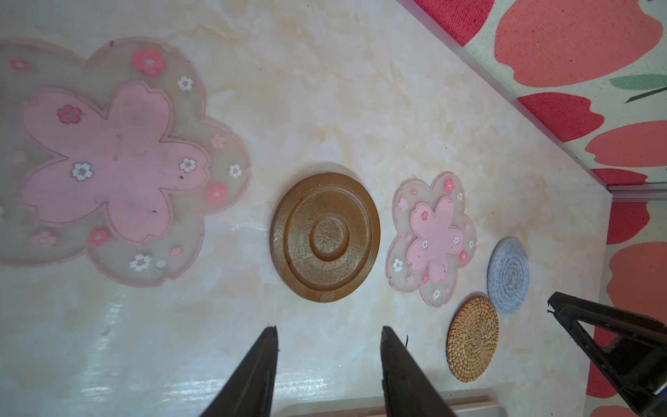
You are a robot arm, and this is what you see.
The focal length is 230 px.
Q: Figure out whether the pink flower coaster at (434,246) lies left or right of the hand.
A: right
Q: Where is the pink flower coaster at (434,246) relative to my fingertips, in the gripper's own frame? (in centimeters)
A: right by 13.2, down by 8.3, forward by 16.9
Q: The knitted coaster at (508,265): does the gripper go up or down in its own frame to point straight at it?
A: down
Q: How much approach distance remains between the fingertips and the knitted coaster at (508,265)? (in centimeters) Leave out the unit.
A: 21.0
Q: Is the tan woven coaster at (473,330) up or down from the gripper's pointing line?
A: down
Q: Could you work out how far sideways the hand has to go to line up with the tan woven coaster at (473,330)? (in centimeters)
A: right by 20.2
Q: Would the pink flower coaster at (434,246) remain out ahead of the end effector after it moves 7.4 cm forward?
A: yes
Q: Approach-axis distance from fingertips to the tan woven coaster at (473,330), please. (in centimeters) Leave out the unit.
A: 14.8
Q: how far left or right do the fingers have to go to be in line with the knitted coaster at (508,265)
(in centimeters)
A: right by 27.6
